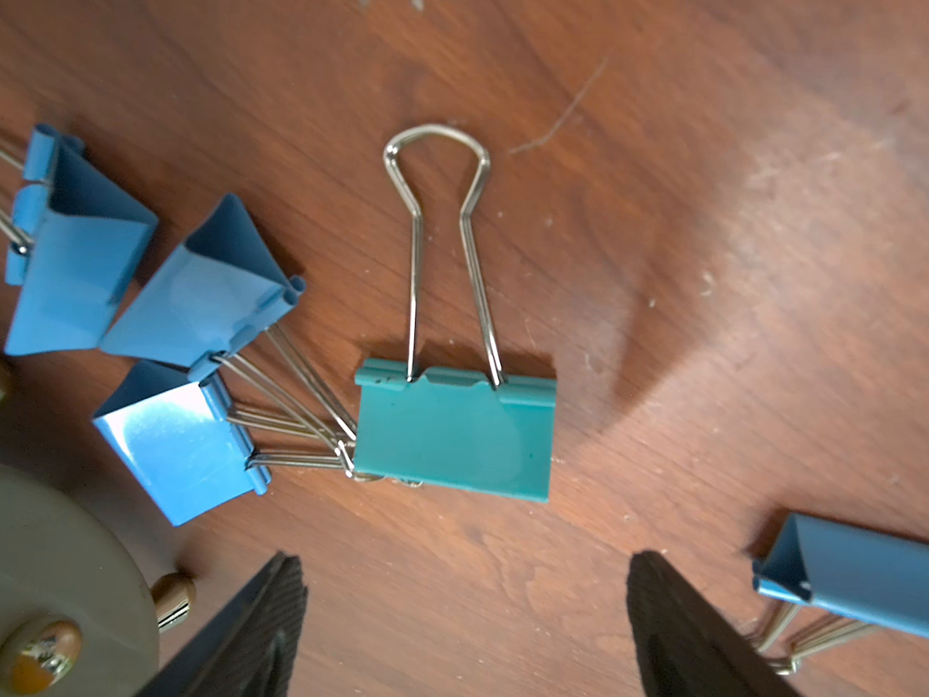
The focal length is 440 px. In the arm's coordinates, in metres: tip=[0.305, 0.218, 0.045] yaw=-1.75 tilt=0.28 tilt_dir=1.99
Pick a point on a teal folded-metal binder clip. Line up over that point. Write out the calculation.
Teal folded-metal binder clip: at (452, 426)
Going straight down, the gripper lands at: (504, 440)
Gap right in the image ≈ -0.011 m
Gap up in the image ≈ 0.016 m
Image right, in the arm's axes = (cos(yaw), sin(yaw)) = (cos(-1.75), sin(-1.75)) = (-0.178, -0.984)
Image up, in the arm's axes = (-sin(yaw), cos(yaw)) = (0.984, -0.178)
Move = gap right × image right + gap up × image up = -0.011 × (-0.178, -0.984) + 0.016 × (0.984, -0.178) = (0.018, 0.008) m
Target = tip + move = (0.305, 0.218) + (0.018, 0.008) = (0.323, 0.226) m
Distance to move = √(0.018² + 0.008²) = 0.01970 m
Lined up to begin with (within 0.02 m)? 0.01970 < 0.02, so yes
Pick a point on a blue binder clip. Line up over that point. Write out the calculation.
Blue binder clip: at (90, 227)
Going straight down, the gripper lands at: (504, 440)
Gap right in the image ≈ -0.091 m
Gap up in the image ≈ 0.059 m
Image right, in the arm's axes = (cos(yaw), sin(yaw)) = (cos(-1.75), sin(-1.75)) = (-0.178, -0.984)
Image up, in the arm's axes = (-sin(yaw), cos(yaw)) = (0.984, -0.178)
Move = gap right × image right + gap up × image up = -0.091 × (-0.178, -0.984) + 0.059 × (0.984, -0.178) = (0.074, 0.079) m
Target = tip + move = (0.305, 0.218) + (0.074, 0.079) = (0.379, 0.297) m
Distance to move = √(0.074² + 0.079²) = 0.108 m
Lined up to begin with (within 0.02 m)? 0.108 ≥ 0.02, so no
